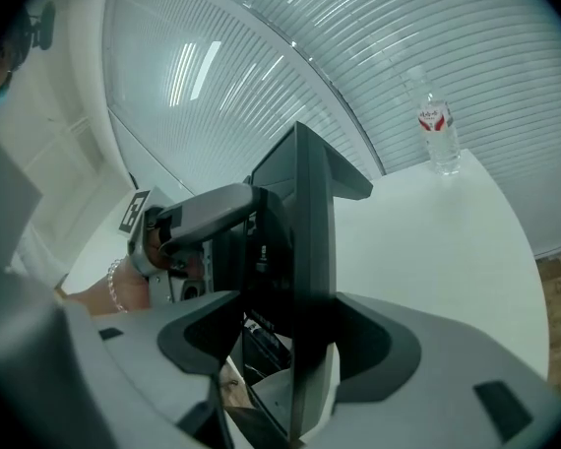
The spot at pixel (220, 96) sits 41.3 cm from the camera.
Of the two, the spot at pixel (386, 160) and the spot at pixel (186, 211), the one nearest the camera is the spot at pixel (186, 211).
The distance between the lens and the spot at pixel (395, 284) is 20.4 cm.
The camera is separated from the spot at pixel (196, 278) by 14.8 cm.
